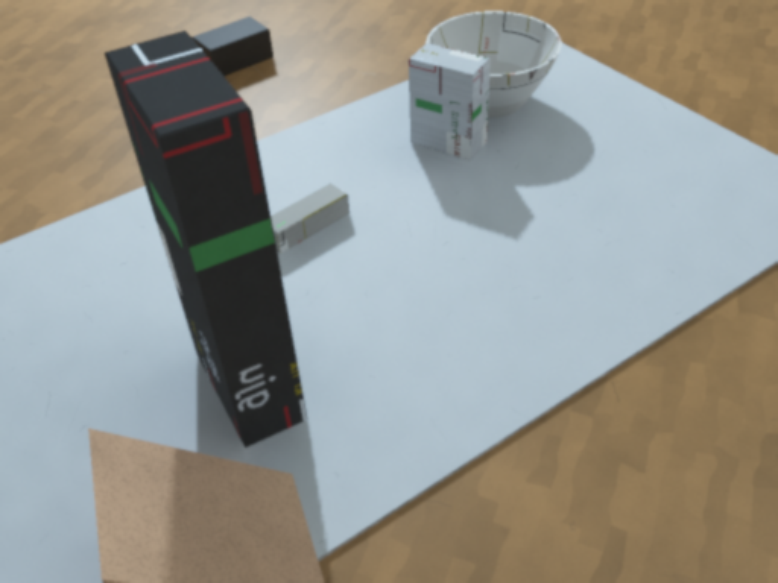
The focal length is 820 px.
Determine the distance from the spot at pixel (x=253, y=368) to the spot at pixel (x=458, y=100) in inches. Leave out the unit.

10

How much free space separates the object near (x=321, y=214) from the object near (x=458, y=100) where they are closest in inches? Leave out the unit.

3

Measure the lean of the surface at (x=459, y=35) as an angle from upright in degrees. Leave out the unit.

23

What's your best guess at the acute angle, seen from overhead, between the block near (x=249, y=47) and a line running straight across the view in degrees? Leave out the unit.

37

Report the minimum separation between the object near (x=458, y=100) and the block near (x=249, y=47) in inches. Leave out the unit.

7

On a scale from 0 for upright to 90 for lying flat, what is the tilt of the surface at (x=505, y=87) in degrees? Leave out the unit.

22

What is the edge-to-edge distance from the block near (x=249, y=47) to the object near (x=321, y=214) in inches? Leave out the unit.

8

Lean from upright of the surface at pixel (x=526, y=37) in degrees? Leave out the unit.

23

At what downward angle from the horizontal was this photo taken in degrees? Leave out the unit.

44

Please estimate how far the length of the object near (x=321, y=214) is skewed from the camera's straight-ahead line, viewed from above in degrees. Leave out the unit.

50

